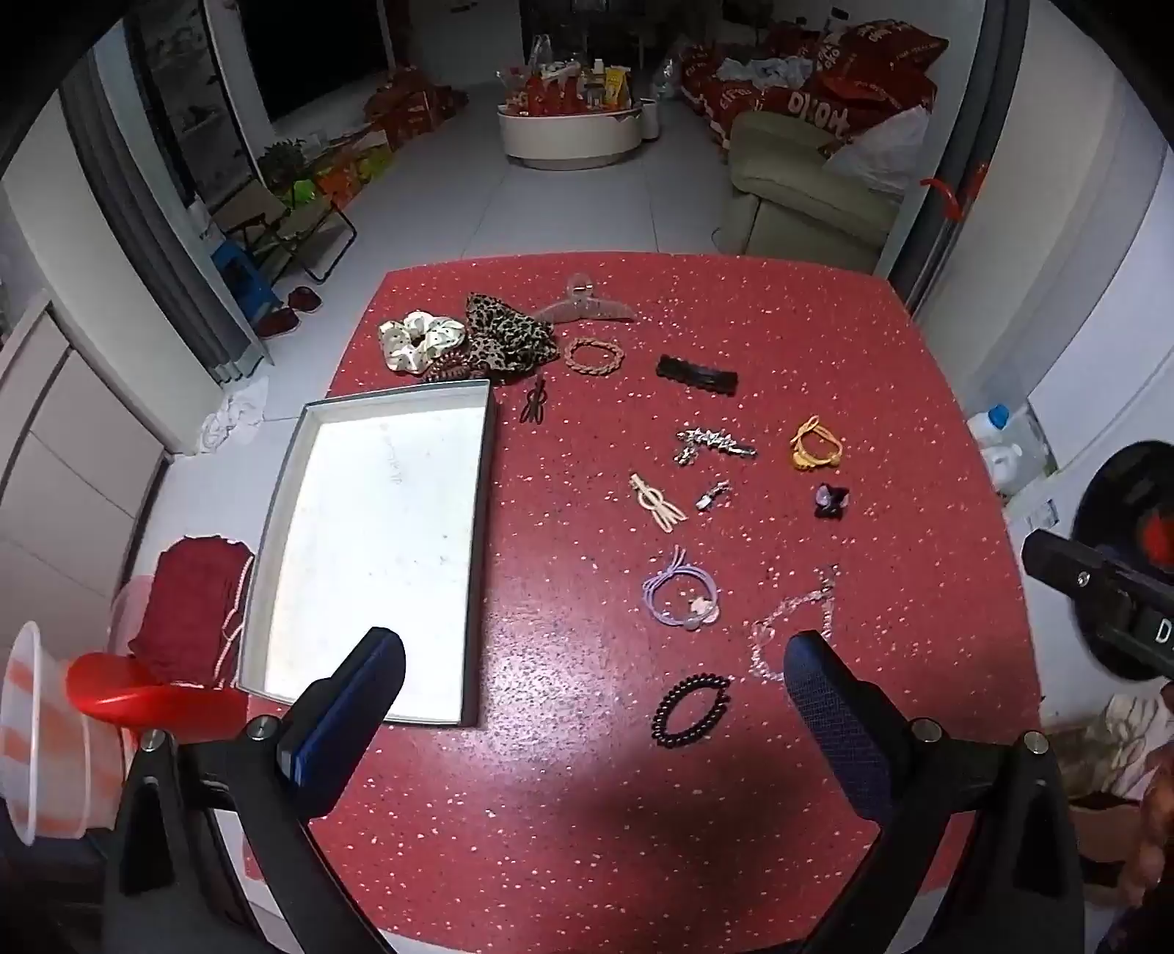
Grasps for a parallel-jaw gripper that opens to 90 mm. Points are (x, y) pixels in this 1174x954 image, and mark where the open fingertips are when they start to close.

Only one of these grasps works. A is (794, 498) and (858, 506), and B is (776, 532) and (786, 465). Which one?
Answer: A

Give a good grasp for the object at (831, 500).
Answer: [[803, 499], [850, 506]]

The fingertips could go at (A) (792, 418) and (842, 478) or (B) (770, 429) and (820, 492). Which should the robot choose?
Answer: A

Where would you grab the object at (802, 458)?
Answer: [[784, 432], [844, 474]]

